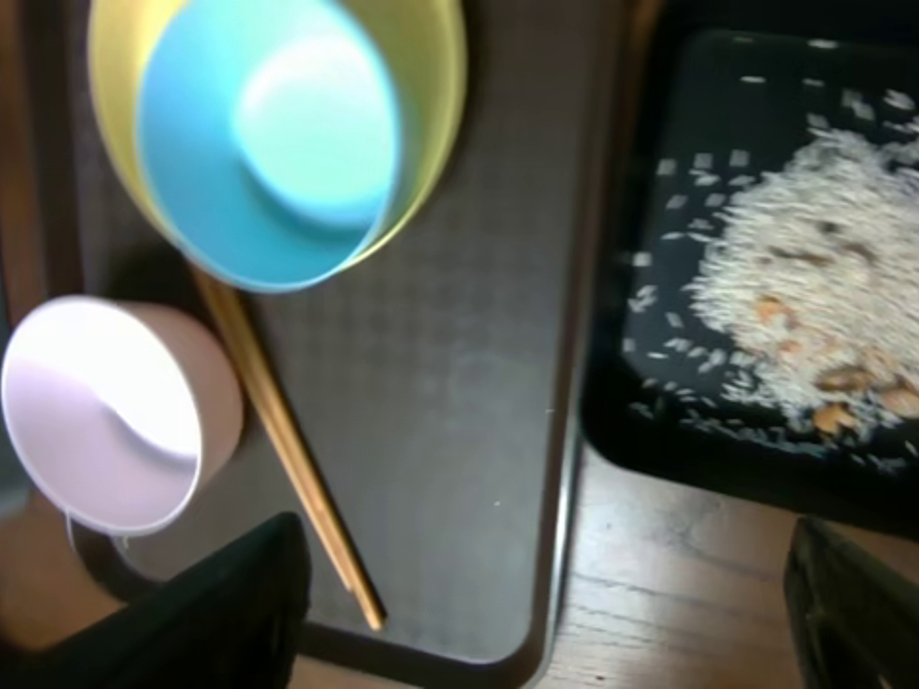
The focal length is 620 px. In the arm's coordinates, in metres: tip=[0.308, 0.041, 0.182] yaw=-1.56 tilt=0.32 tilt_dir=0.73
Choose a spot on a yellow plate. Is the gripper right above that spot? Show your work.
Yellow plate: pixel (121, 37)
Going straight down, the gripper lands at: (634, 342)
Offset right in the picture ≈ -0.242 m
Offset up in the picture ≈ 0.137 m
Picture right, in the arm's axes = (cos(yaw), sin(yaw)) = (cos(-1.56), sin(-1.56)) = (0.011, -1.000)
Picture up, in the arm's axes = (-sin(yaw), cos(yaw)) = (1.000, 0.011)
Move = offset right * picture right + offset up * picture up = -0.242 * (0.011, -1.000) + 0.137 * (1.000, 0.011) = (0.134, 0.244) m
Target = tip + move = (0.308, 0.041) + (0.134, 0.244) = (0.442, 0.285) m
Distance to move = sqrt(0.134^2 + 0.244^2) = 0.278 m
Lined up (within 0.02 m)? 0.278 >= 0.02, so no
